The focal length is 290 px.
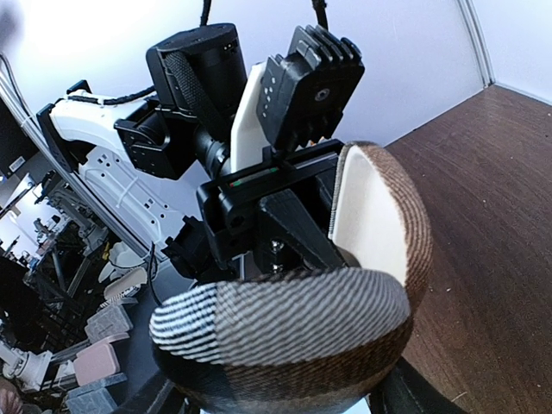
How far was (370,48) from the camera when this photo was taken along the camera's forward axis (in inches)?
21.37

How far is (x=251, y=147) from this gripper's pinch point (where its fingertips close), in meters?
0.110

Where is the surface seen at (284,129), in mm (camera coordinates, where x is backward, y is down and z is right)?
(-123, -32, 2)

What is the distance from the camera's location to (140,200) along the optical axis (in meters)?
0.420

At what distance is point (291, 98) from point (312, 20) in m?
0.515

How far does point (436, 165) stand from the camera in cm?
46.7

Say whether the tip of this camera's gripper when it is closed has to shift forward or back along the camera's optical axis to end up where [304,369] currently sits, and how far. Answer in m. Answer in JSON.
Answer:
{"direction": "back", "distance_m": 0.047}

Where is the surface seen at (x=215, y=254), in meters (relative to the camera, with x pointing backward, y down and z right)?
(-0.176, 0.031, -0.040)

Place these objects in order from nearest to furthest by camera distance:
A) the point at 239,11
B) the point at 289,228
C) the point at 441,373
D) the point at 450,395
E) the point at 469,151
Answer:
the point at 289,228
the point at 450,395
the point at 441,373
the point at 469,151
the point at 239,11

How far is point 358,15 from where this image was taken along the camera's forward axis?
50.2 cm

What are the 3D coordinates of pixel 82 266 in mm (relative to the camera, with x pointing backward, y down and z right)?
(-3212, 820, -2625)

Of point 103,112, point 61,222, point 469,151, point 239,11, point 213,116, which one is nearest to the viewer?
point 213,116

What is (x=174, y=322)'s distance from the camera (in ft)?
0.154

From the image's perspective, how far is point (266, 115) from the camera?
0.410 ft

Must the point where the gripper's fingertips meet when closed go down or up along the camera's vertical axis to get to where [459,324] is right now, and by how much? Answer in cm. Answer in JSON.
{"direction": "down", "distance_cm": 7.8}

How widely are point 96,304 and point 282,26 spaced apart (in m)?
3.272

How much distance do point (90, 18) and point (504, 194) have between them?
0.793 meters

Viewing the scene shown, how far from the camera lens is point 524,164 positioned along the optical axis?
0.346 m

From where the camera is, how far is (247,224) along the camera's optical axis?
154mm

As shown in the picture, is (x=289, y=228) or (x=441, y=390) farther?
(x=441, y=390)

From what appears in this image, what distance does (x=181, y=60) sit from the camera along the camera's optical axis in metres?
0.161

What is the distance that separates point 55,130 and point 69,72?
26.0cm

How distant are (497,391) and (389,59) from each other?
620mm

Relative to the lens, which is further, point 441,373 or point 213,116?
point 441,373

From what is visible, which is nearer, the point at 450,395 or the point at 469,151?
the point at 450,395

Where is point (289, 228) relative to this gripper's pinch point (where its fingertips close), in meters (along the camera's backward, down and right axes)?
(-0.044, -0.044, 0.002)

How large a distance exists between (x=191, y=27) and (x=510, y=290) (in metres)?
0.646
